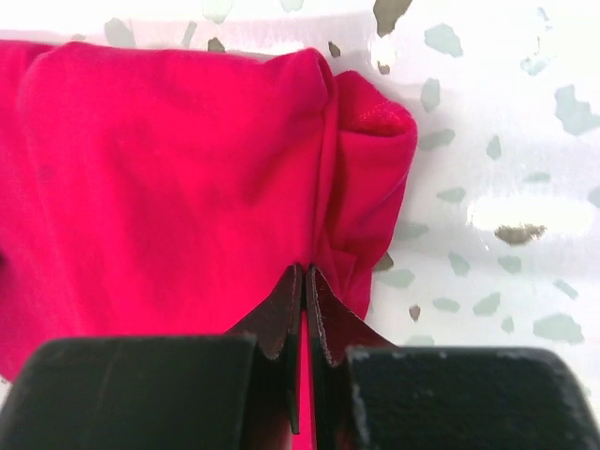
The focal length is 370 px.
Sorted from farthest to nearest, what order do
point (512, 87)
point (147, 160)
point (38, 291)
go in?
point (38, 291)
point (147, 160)
point (512, 87)

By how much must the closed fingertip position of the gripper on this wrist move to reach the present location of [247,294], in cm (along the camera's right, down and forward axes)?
(-2.5, 1.0, 1.3)

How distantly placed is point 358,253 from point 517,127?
0.076m

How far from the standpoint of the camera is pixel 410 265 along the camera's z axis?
0.540 ft

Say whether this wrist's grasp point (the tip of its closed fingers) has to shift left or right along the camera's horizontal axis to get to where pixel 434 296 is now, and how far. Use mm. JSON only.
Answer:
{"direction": "right", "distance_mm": 59}

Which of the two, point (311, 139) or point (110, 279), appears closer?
point (311, 139)

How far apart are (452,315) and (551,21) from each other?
0.389ft

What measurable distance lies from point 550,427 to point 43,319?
24.8 centimetres

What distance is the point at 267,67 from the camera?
13.3cm

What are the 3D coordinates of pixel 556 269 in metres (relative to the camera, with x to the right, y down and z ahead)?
(0.101, 0.016, 0.147)

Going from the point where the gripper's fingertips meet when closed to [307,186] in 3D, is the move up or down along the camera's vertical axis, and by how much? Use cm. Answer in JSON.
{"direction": "up", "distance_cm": 3.5}

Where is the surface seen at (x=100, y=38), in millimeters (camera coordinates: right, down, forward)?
(-92, -86, 163)

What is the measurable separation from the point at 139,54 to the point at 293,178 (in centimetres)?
7.8

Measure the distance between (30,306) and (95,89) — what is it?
13.7 centimetres

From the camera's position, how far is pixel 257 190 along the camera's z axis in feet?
0.484

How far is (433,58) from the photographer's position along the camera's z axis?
130 mm

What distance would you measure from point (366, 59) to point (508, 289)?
4.37 inches

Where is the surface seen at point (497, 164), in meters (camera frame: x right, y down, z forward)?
(0.072, -0.025, 0.138)

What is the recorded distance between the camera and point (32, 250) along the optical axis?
0.192 metres

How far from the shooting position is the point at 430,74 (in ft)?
0.435

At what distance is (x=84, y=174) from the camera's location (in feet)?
0.521

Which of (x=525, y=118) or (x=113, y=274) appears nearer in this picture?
(x=525, y=118)

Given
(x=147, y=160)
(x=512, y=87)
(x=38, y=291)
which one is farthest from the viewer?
(x=38, y=291)

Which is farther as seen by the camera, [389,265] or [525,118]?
[389,265]

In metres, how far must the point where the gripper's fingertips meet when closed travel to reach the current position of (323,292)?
0.039

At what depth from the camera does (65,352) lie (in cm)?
3.3

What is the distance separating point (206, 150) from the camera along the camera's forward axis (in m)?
0.145
